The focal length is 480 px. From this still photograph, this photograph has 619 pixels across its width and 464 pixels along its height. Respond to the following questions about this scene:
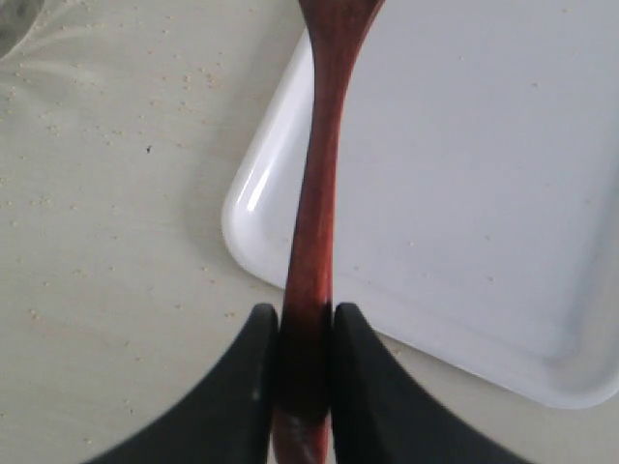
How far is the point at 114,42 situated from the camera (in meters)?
0.28

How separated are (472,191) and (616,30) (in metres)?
0.12

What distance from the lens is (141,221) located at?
0.25 meters

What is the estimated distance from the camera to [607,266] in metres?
0.23

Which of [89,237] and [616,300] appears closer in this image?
[616,300]

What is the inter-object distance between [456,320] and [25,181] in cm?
23.6

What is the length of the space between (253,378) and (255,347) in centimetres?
1.1

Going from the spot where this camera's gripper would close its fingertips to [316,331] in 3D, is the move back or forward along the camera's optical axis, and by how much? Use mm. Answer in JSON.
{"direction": "back", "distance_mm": 18}

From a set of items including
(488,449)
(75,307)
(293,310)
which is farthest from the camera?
(75,307)

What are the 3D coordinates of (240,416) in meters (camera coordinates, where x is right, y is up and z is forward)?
(-0.010, -0.030, 0.071)

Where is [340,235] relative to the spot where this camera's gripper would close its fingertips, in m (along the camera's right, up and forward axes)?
(0.018, 0.020, 0.121)

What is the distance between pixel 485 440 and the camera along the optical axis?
66mm

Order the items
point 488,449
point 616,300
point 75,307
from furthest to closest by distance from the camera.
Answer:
point 75,307
point 616,300
point 488,449

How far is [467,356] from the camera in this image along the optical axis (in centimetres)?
21.8

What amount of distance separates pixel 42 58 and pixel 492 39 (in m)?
0.25

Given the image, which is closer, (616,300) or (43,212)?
(616,300)

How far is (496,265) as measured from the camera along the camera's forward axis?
0.759ft

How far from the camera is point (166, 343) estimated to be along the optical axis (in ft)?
0.77

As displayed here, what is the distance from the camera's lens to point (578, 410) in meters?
0.21

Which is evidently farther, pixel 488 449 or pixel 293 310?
pixel 293 310

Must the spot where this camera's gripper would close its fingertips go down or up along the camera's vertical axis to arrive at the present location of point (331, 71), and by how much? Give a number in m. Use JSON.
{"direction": "up", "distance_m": 0.067}

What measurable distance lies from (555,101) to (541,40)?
3.6cm

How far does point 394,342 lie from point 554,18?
0.631ft

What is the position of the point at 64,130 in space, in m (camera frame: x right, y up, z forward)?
(-0.135, 0.045, 0.266)

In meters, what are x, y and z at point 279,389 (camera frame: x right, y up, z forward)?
(-0.006, -0.037, 0.100)

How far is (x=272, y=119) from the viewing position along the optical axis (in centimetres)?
25.5

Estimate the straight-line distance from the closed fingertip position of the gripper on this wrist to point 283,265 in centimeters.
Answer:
11.8
